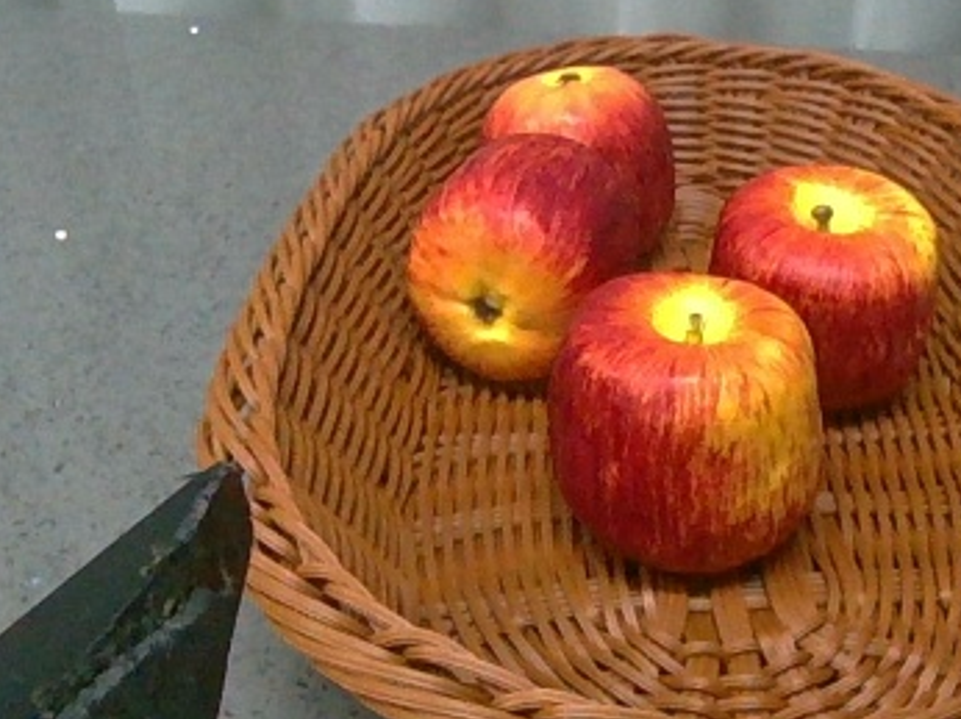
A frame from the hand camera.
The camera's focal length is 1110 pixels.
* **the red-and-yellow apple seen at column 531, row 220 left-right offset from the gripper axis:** Left by 26 millimeters
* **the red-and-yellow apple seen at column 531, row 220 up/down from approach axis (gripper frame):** Down by 78 millimeters
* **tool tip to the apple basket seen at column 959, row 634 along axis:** 101 millimeters
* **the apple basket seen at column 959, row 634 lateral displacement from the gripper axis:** Right by 76 millimeters
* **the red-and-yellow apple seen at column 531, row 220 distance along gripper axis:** 194 millimeters
